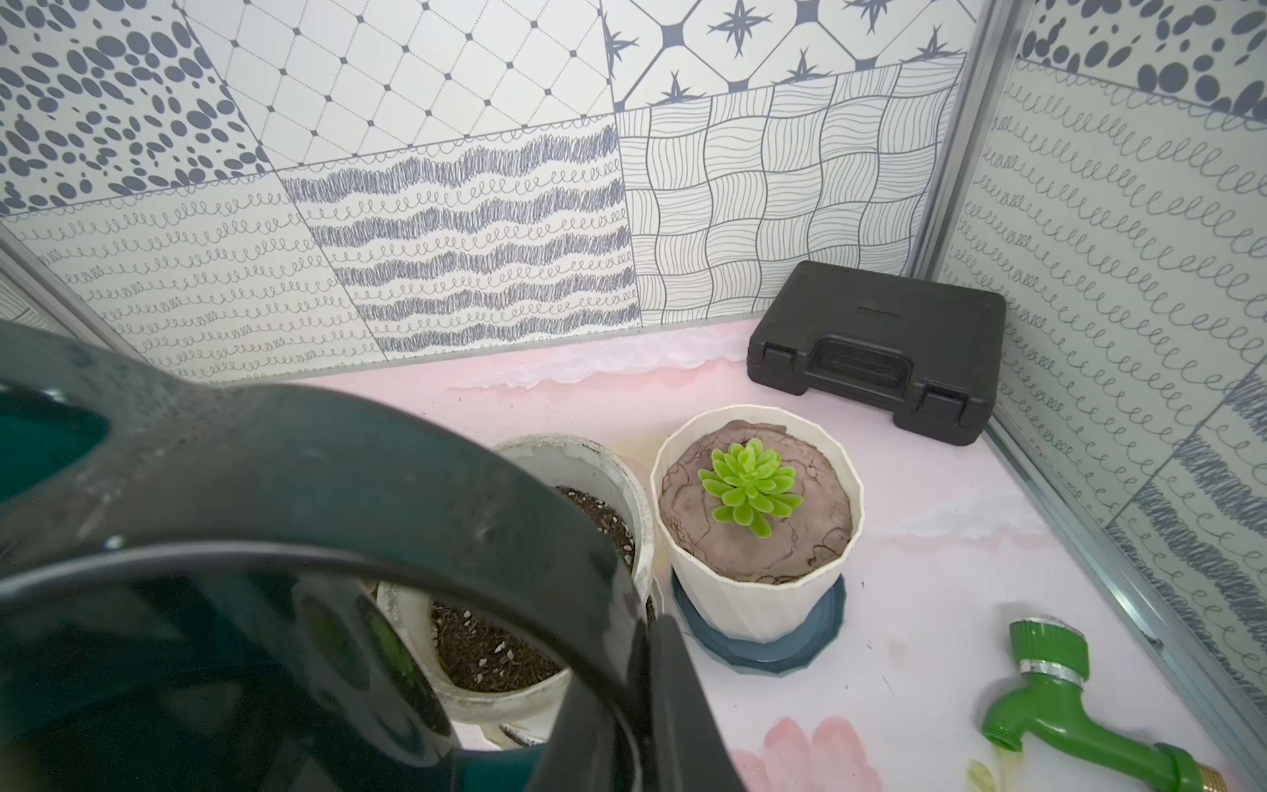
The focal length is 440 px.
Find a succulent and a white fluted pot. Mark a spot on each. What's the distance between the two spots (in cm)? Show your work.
Succulent: at (751, 490), depth ≈ 28.9 cm
White fluted pot: at (754, 602), depth ≈ 26.3 cm
Gap across the image ≈ 5.7 cm
Depth gap = 28.9 − 26.3 = 2.6 cm
Straight-line distance = √(gap across the image² + depth gap²) = √(5.7² + 2.6²) = 6.3 cm
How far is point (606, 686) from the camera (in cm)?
6.7
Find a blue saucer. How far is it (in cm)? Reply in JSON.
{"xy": [754, 659], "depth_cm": 32.9}
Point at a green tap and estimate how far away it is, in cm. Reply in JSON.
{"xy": [1050, 700], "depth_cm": 27.7}
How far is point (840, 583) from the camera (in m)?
0.349
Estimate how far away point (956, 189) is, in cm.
54.2
